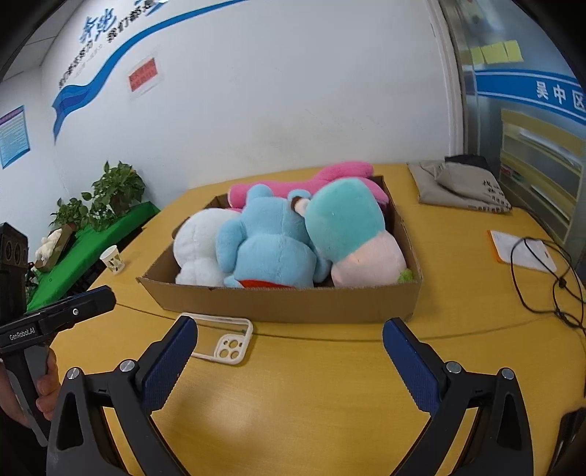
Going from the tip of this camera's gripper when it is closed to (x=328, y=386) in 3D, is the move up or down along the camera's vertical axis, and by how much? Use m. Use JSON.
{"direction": "down", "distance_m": 0.121}

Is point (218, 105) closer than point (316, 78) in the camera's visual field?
No

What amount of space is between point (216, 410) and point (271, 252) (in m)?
0.226

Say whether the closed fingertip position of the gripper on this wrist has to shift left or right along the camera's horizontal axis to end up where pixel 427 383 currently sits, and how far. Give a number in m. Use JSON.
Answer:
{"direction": "right", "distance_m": 0.049}

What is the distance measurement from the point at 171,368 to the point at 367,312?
24.6 cm

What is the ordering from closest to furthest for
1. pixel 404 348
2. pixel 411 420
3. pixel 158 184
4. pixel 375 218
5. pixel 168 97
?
pixel 404 348
pixel 411 420
pixel 375 218
pixel 168 97
pixel 158 184

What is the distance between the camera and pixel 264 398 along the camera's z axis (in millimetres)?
232

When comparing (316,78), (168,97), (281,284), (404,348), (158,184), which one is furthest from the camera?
(158,184)

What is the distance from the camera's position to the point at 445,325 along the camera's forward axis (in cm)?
24.7

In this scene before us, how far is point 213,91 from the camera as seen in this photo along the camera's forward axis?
758mm

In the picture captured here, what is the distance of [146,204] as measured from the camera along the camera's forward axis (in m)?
1.184

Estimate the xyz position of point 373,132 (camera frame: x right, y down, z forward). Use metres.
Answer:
(0.326, -0.475, 0.755)

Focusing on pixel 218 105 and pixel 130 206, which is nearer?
pixel 218 105

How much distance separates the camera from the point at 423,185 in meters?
0.521

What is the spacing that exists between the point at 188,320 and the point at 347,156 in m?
0.907

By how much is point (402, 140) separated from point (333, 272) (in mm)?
757

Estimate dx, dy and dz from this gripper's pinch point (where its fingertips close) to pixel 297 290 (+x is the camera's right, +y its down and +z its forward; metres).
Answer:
(0.007, 0.007, 0.131)

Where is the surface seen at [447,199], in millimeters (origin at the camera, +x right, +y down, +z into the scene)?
(406, -139, 472)

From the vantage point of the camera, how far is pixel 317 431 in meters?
0.187

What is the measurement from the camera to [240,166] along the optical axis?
0.971 meters

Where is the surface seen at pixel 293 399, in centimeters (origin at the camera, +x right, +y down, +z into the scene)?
(0.4, 17.2, 22.5)

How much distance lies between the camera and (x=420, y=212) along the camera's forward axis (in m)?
0.480

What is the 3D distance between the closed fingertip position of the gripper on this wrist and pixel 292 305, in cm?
15.7

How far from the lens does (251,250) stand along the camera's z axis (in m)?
0.309

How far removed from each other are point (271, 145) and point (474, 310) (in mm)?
909

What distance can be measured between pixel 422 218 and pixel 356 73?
0.616 metres

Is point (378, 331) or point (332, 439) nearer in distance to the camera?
point (332, 439)
